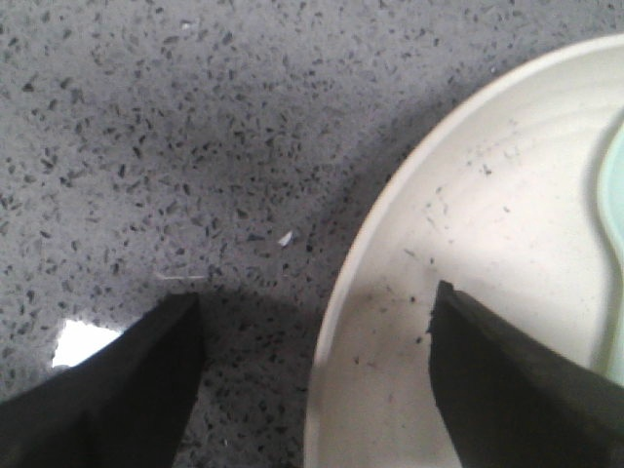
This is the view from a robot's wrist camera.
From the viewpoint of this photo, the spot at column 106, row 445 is 7.3 centimeters away.
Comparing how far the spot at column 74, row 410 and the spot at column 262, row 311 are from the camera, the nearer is the spot at column 74, row 410.
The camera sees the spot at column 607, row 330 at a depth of 14.0 centimeters.
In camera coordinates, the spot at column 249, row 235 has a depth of 13.1 centimeters.
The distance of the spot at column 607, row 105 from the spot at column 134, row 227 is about 13.5 centimeters.
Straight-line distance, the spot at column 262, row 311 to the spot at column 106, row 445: 6.0 centimeters.
